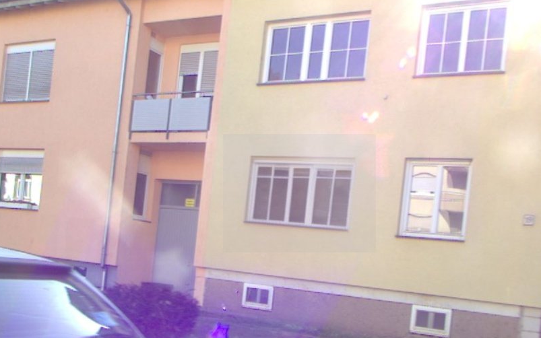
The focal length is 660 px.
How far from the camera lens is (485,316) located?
12420mm

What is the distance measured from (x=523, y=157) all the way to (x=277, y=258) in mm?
5349

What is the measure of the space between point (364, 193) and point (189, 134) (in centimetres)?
546

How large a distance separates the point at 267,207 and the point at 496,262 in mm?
6583

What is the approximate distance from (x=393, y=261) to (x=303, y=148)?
318 centimetres

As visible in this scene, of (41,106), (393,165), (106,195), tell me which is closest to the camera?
(393,165)

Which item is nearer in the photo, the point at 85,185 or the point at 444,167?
the point at 444,167

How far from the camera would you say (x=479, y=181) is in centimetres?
1280

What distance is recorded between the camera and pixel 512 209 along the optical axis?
40.8 ft

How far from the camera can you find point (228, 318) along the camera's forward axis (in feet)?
46.0

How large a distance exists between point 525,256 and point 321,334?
156 inches

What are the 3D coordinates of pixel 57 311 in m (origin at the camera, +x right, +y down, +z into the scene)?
(-1.08, 0.69, 3.28)

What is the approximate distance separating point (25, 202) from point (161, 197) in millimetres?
4275

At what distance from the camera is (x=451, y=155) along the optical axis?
13.2 metres

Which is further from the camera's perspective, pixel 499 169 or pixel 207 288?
pixel 207 288

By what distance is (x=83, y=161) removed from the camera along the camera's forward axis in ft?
59.0

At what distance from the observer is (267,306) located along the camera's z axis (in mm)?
14664

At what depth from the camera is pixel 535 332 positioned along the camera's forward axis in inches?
469

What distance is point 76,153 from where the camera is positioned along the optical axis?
59.6 ft

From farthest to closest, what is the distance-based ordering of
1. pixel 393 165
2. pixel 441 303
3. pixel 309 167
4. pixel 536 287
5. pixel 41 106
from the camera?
pixel 41 106 → pixel 309 167 → pixel 393 165 → pixel 441 303 → pixel 536 287

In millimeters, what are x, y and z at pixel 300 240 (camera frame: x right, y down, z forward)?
(633, 1487, 14416)

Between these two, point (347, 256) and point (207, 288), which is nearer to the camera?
point (347, 256)

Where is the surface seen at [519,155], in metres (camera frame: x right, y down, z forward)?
(4.56, -0.21, 12.56)
